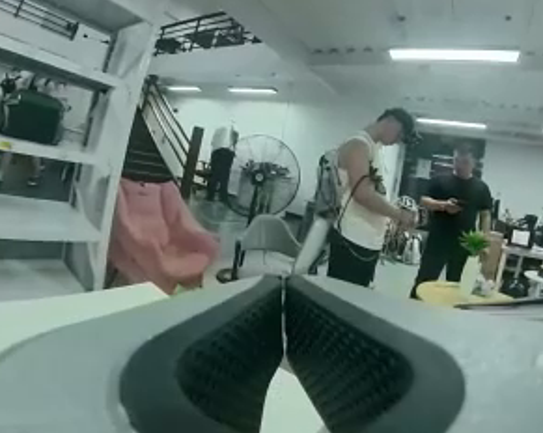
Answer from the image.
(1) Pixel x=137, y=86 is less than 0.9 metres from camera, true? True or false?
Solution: false
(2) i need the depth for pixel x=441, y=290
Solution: 1.43 metres
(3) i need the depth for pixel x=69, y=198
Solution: 1.81 metres
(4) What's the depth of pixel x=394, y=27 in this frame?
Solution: 2.45 metres
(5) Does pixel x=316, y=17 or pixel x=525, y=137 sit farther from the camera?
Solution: pixel x=525, y=137
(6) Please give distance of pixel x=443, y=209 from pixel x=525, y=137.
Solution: 4.26 metres
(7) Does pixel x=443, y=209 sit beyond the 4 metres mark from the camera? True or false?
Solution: false
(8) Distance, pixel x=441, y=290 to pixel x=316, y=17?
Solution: 2.97 metres
